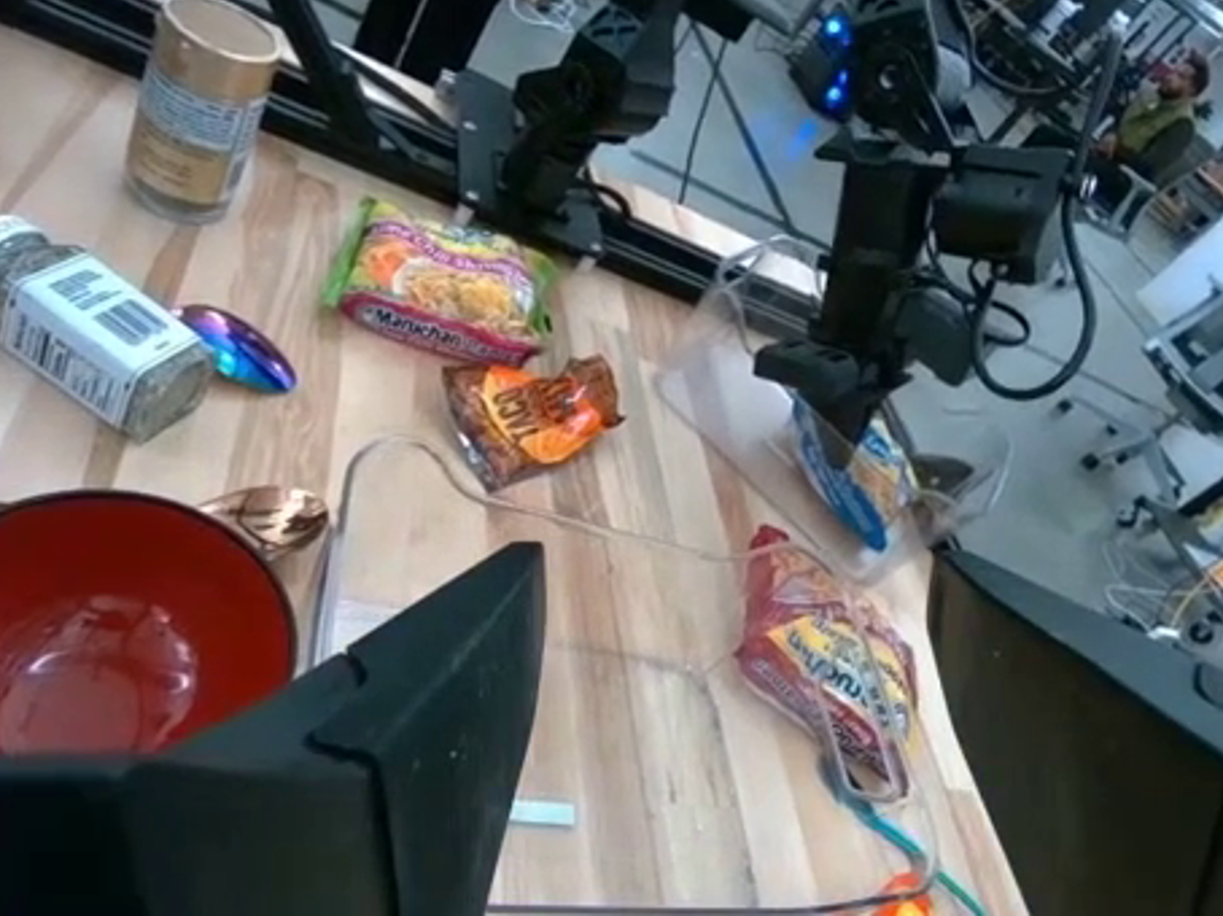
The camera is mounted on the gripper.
> A box must be placed so both the jar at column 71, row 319 and the packet at column 440, row 284 are to its right in the image. Which one should it sit just beside, the packet at column 440, row 284 or the jar?
A: the packet B: the jar
B
> Which side edge of the image, right or left, would the jar reach if pushed sideways along the longest route out?
A: right B: left
A
> For the packet at column 440, row 284 and the jar to be equally far from the camera by moving only the packet at column 440, row 284, should the packet at column 440, row 284 go toward the camera or away from the camera?
A: away from the camera B: toward the camera
B
